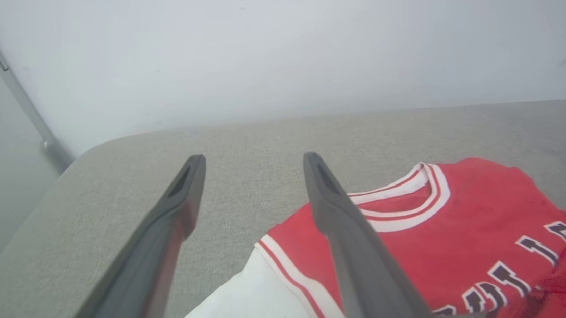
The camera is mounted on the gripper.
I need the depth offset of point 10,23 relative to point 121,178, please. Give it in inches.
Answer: 4.1 inches
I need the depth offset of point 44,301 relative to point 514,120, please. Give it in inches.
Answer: -8.5 inches
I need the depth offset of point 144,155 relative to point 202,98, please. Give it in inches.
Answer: -8.9 inches
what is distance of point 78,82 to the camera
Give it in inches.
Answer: 21.2 inches
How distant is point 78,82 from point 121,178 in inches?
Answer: 15.2 inches
